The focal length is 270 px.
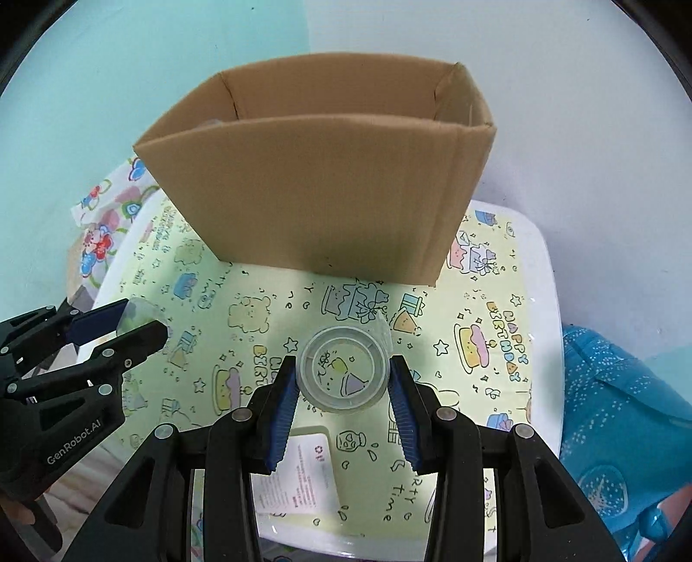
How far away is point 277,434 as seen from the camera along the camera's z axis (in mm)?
78

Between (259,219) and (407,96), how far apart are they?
18.0cm

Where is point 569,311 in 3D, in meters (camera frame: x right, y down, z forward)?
(0.276, 0.023, 0.235)

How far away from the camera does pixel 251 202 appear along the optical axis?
0.174 metres

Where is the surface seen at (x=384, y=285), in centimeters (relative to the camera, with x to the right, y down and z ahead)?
(3.9, -0.6, 24.6)

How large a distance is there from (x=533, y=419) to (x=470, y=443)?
0.606 feet

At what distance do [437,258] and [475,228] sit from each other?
0.099 metres

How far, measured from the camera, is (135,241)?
0.320 meters

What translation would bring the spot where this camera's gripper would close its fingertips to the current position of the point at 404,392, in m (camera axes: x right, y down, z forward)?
(0.022, 0.001, -0.035)

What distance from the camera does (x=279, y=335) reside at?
0.238 m

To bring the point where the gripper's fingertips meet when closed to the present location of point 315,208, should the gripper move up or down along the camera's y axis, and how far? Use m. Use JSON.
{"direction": "up", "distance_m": 0.092}

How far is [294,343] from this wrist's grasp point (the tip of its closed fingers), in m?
0.112

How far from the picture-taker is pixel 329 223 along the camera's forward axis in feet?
0.605

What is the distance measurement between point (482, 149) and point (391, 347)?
166mm

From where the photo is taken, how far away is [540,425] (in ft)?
0.546

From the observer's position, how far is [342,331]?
12.7 cm

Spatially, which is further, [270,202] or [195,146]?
[270,202]

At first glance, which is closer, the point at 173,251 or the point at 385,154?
the point at 385,154

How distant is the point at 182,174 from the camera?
150 millimetres

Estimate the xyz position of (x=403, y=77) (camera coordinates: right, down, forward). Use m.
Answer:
(0.055, -0.195, 0.179)

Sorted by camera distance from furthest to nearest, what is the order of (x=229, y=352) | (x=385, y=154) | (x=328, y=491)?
(x=229, y=352), (x=328, y=491), (x=385, y=154)

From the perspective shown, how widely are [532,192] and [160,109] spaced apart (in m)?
0.727

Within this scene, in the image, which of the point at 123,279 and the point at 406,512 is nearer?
the point at 406,512

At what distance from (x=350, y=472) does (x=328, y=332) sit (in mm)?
135

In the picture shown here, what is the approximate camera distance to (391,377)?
0.375 ft

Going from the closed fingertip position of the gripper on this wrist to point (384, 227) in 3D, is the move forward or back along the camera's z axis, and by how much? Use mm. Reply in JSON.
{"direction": "forward", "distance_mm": 49}

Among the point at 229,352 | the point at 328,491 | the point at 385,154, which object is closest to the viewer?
the point at 385,154
